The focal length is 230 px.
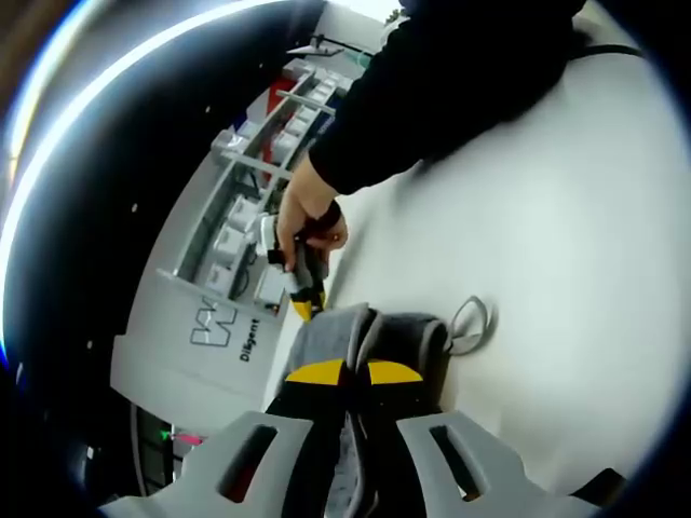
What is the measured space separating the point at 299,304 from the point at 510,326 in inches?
12.95

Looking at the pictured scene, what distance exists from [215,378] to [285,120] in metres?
3.905

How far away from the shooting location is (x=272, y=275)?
230.6 centimetres

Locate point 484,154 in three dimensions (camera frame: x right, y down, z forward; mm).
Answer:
(101, -77, 137)

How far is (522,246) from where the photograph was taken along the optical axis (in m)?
0.092

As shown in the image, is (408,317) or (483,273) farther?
(408,317)

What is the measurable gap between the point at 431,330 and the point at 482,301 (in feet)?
0.111

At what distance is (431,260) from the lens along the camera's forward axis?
16.6cm

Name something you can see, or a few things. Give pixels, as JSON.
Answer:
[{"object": "grey towel", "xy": [373, 335]}, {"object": "white table", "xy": [561, 237]}]

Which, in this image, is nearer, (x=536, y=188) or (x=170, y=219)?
(x=536, y=188)

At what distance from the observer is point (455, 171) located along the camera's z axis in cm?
17.1

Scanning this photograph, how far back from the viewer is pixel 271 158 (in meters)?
2.840

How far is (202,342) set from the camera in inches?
82.52

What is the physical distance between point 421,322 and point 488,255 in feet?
0.190

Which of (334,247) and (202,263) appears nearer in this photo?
(334,247)

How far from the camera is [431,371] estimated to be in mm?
119

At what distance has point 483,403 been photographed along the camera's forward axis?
0.079m

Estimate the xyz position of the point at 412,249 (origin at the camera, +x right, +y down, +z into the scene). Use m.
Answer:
(0.056, -0.008, 0.196)
